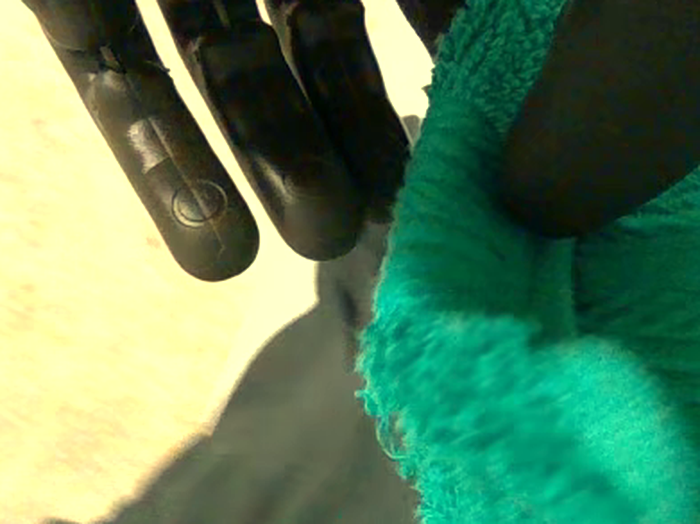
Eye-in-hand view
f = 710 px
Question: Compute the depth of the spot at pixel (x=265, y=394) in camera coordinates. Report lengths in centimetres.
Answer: 36.0 cm

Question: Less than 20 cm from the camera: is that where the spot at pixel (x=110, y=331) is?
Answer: nope

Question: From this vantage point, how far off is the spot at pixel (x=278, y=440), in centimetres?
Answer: 29.1 cm

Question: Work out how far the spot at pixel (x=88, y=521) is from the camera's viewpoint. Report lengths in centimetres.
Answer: 58.3 cm

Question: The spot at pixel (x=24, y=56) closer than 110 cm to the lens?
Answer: yep

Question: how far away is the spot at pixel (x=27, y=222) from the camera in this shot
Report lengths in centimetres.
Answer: 55.2 cm

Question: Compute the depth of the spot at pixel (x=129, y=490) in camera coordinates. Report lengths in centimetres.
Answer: 59.2 cm

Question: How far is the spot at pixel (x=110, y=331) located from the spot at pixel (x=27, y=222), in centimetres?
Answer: 10.4 cm

